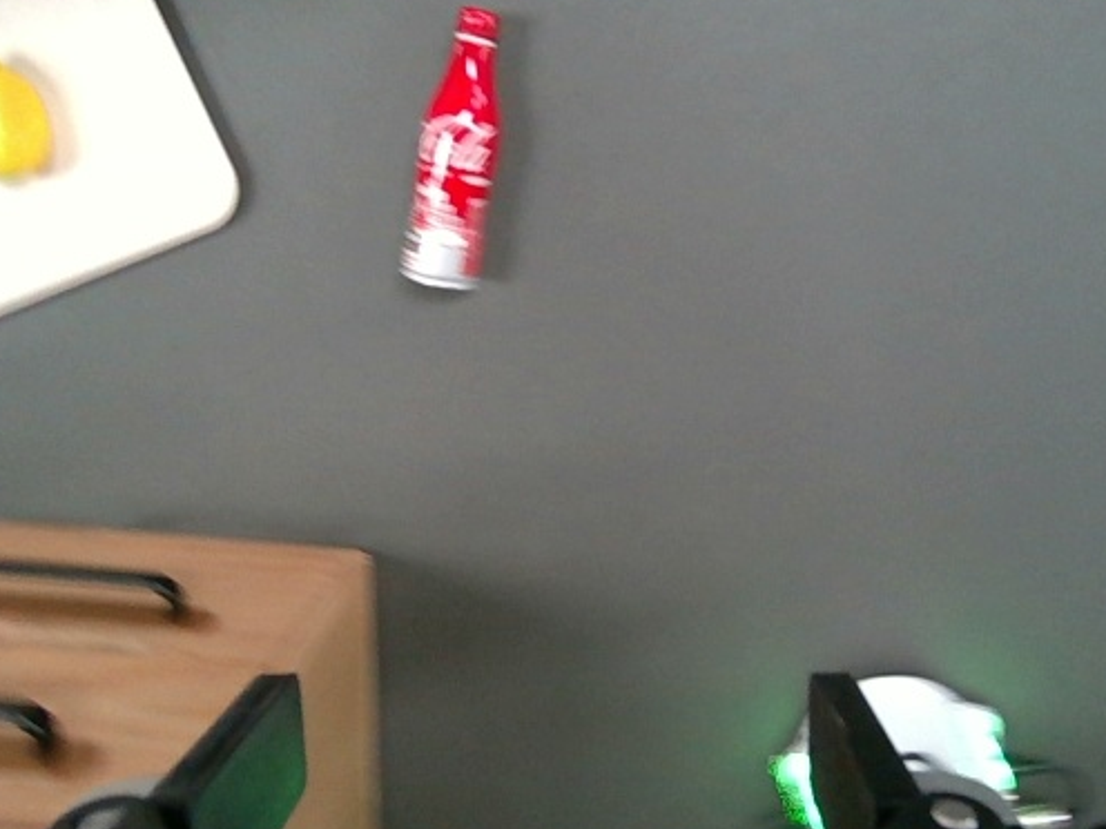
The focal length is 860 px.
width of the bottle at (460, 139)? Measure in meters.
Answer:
0.051 meters.
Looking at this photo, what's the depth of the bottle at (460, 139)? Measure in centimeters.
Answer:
58.0 centimeters.
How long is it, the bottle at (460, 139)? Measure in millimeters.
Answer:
191 millimeters.
